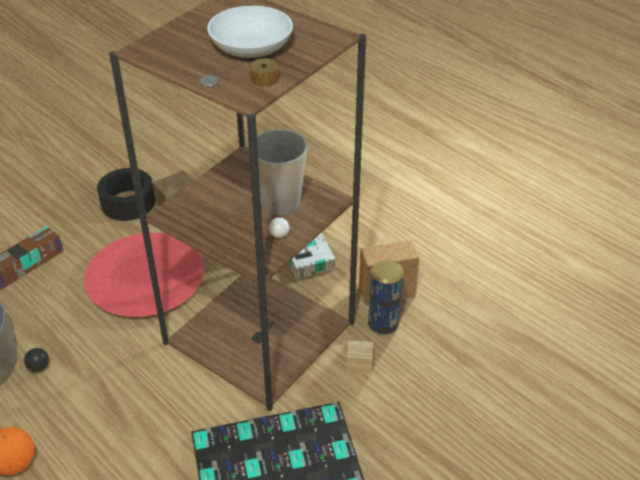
Q1. Does the camera see the cup at pixel x=281, y=176 at a greater distance than the can at pixel x=385, y=297?
A1. no

Q2. What's the z-distance of the point at x=122, y=191 from the camera? Answer in meters.
A2. 1.76

Q3. need distance the can at pixel x=385, y=297 to the point at x=66, y=476
Answer in meters.
A3. 0.56

